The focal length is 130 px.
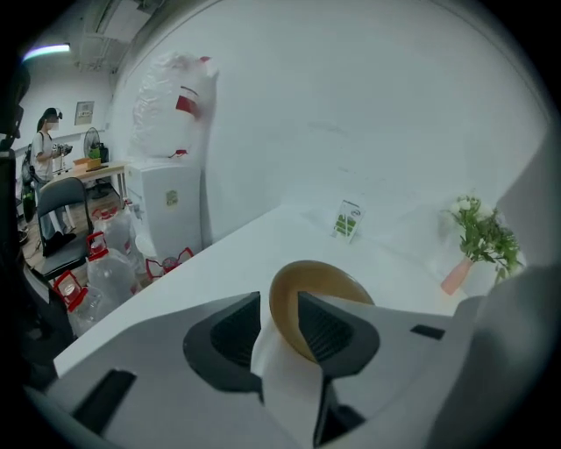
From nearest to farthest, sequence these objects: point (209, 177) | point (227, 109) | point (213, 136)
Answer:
point (227, 109), point (213, 136), point (209, 177)

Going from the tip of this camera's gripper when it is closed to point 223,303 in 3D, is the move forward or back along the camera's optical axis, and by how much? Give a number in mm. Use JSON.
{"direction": "back", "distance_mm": 27}

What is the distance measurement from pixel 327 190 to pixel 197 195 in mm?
601

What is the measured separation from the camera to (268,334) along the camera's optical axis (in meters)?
0.119

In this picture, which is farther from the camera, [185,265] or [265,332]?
[185,265]

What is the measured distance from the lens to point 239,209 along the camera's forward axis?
575 millimetres

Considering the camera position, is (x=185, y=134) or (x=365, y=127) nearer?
(x=365, y=127)

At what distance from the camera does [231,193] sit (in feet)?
1.845

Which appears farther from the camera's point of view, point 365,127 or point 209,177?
point 209,177

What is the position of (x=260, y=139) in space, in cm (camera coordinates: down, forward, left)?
(-32.0, 43.5, 7.0)

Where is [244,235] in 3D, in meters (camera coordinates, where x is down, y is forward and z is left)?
(0.019, 0.277, 0.075)

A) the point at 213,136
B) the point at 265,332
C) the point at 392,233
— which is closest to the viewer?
the point at 265,332

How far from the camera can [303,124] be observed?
0.366 m

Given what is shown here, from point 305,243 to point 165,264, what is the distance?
601mm

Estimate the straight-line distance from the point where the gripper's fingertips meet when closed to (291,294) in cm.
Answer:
5.0

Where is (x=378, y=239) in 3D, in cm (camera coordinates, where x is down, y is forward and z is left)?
(4.8, 40.6, -34.9)

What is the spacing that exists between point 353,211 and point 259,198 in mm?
349

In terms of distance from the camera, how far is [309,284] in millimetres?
162

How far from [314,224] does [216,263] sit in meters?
0.307

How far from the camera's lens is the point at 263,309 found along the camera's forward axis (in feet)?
0.479

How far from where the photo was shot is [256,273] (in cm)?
19.4

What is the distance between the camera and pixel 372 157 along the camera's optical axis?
33.0 cm

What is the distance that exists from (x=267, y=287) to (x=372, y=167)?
0.437m

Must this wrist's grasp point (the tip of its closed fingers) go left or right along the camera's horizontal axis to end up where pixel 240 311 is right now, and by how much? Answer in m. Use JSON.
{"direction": "left", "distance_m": 0.034}

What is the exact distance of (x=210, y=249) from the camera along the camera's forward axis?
0.703ft

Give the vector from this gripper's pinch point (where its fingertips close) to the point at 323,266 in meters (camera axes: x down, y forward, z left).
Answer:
(-0.001, 0.056, -0.050)

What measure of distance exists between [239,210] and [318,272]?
0.492m
